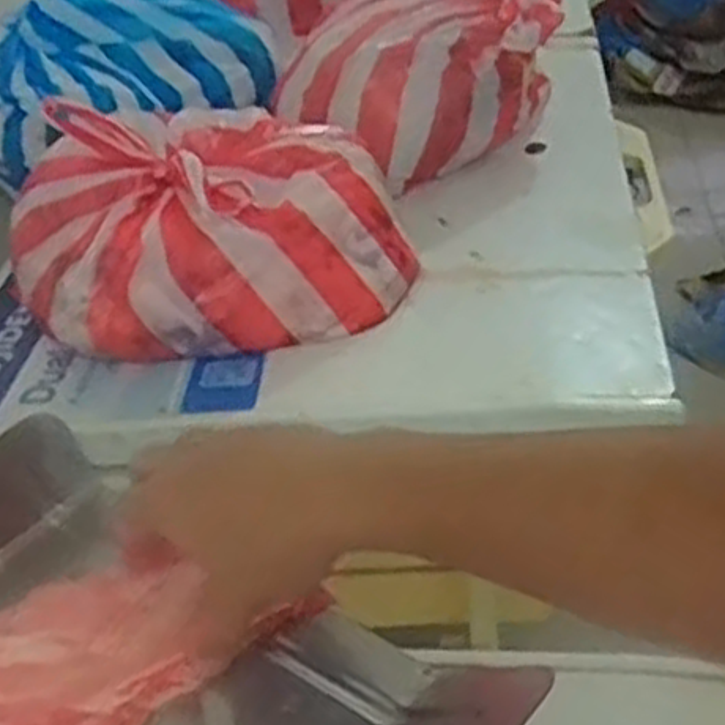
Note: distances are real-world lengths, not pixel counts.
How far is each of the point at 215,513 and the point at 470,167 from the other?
75.5cm

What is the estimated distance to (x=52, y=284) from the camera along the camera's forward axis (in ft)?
3.074

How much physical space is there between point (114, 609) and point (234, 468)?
0.350ft

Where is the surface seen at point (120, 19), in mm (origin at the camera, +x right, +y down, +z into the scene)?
(-268, -380, 1240)

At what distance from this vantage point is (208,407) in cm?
91.1

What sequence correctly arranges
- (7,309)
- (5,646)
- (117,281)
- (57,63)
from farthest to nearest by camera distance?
(57,63)
(7,309)
(117,281)
(5,646)

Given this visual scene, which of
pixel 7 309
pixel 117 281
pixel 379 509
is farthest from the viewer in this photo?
pixel 7 309

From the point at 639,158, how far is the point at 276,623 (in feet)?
2.620

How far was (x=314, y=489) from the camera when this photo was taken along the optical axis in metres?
0.468

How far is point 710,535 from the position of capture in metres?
0.391

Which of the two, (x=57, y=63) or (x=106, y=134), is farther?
(x=57, y=63)

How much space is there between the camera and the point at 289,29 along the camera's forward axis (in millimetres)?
1583

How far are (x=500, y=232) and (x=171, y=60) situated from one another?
421 millimetres

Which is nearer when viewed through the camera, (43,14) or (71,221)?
(71,221)

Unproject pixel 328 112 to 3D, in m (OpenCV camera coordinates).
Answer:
(-0.034, -0.249, 1.108)

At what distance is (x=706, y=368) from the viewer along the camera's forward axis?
2.393 metres

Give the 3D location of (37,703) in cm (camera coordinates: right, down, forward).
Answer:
(-14.9, 15.6, 50.8)

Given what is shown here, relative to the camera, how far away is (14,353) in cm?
101.3

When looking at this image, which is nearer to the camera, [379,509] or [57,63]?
[379,509]

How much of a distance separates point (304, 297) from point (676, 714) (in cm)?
46.3

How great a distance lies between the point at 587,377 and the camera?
895 millimetres

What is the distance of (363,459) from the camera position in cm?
46.4

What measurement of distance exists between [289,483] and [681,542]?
16.6cm
